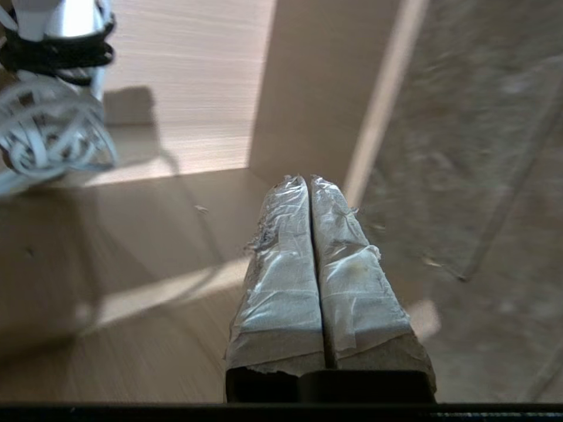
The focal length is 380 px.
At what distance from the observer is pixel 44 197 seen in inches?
9.86

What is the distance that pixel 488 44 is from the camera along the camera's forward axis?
268 millimetres

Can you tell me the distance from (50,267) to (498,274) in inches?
12.09

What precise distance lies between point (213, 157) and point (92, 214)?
106mm

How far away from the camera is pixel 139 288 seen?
211 millimetres

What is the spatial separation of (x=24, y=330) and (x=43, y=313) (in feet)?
0.035

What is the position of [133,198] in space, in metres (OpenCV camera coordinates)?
(-0.109, -0.009, 0.276)

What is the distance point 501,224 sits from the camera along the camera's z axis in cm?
28.3

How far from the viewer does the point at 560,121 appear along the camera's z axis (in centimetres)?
24.3

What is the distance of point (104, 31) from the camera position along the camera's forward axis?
21.0 cm

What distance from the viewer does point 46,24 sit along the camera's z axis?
0.189m

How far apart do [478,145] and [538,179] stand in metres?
0.047

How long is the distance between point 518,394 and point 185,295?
272 mm

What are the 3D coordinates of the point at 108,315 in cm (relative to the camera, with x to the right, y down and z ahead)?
(-9.1, 5.5, 19.6)

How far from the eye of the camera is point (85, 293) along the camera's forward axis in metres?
0.195

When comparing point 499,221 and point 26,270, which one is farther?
point 499,221

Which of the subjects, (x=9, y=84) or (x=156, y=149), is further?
(x=156, y=149)

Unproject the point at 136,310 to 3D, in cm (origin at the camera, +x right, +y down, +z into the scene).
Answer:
(-7.9, 5.4, 20.5)

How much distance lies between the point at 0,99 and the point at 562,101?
334 millimetres

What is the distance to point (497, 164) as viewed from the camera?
0.277m

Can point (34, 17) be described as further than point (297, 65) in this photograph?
No
